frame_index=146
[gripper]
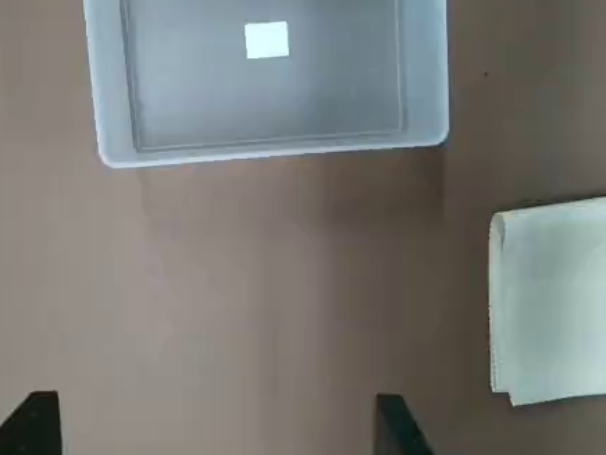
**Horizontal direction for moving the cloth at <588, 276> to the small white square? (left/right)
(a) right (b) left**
b

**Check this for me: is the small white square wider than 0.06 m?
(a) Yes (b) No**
b

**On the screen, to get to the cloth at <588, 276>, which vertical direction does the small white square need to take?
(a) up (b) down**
b

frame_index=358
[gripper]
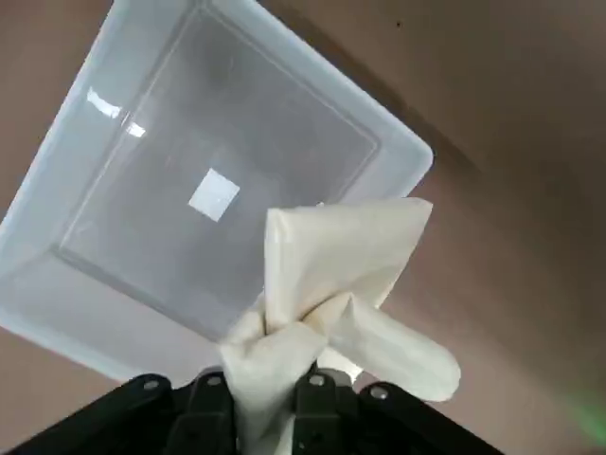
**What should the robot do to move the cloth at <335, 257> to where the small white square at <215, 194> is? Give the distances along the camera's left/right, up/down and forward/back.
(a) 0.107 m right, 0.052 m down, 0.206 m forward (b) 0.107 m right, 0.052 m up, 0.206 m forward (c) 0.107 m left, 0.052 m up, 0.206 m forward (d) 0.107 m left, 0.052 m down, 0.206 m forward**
c

